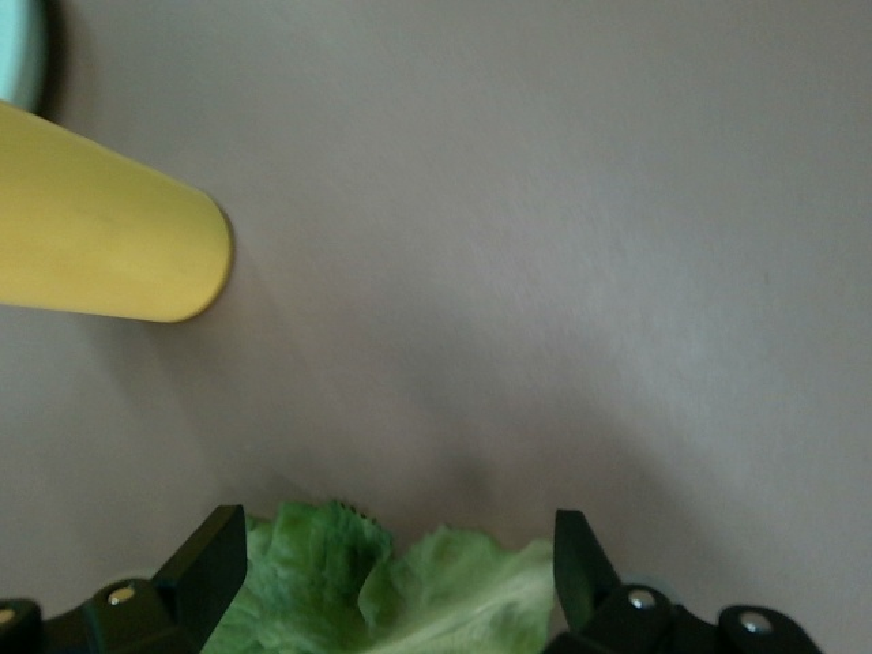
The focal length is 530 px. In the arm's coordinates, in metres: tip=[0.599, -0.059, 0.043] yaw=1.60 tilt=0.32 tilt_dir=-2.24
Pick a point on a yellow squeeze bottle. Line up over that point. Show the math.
Yellow squeeze bottle: at (106, 237)
Where the gripper would land: (436, 492)
Gap right in the image ≈ -0.097 m
Gap up in the image ≈ 0.093 m
Image right, in the arm's axes = (cos(yaw), sin(yaw)) = (cos(1.60), sin(1.60)) = (-0.029, 1.000)
Image up, in the arm's axes = (-sin(yaw), cos(yaw)) = (-1.000, -0.029)
Move = gap right × image right + gap up × image up = -0.097 × (-0.029, 1.000) + 0.093 × (-1.000, -0.029) = (-0.090, -0.100) m
New position = tip + move = (0.599, -0.059) + (-0.090, -0.100) = (0.509, -0.159) m
Length of the move = √((-0.090)² + (-0.100)²) = 0.135 m
Lined up to begin with (within 0.02 m)? 0.135 ≥ 0.02, so no
